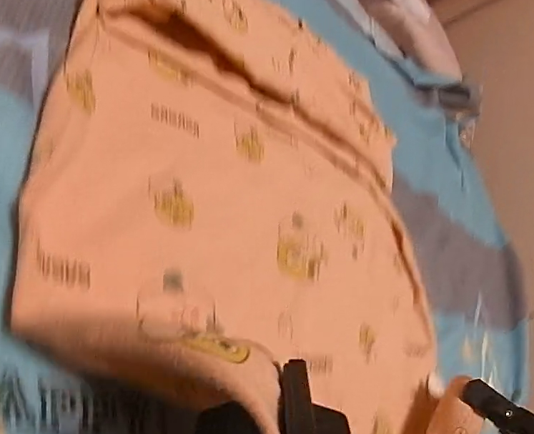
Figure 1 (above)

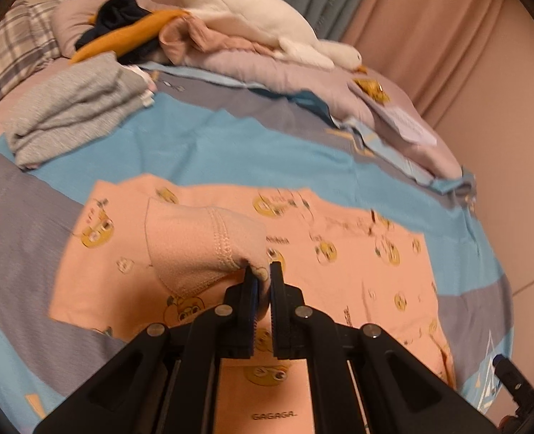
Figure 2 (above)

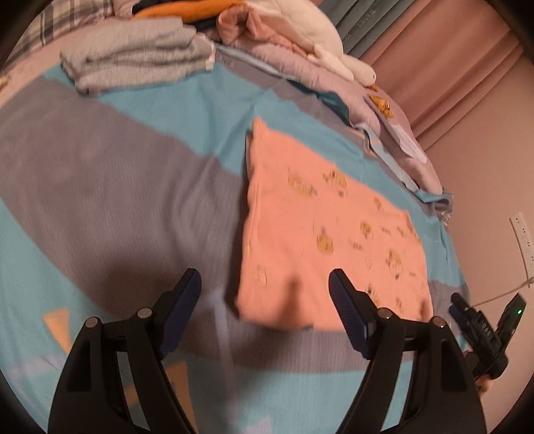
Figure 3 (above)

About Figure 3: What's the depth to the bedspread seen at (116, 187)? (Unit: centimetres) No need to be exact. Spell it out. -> thirteen centimetres
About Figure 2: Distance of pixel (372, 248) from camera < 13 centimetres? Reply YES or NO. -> NO
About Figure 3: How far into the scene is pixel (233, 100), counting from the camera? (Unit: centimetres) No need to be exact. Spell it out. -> twenty-six centimetres
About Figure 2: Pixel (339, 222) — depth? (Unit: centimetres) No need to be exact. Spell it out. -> twenty-six centimetres
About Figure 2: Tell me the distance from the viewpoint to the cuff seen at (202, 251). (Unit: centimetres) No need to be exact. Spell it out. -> eleven centimetres
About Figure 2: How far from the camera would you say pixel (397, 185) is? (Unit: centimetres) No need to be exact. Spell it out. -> thirty-eight centimetres
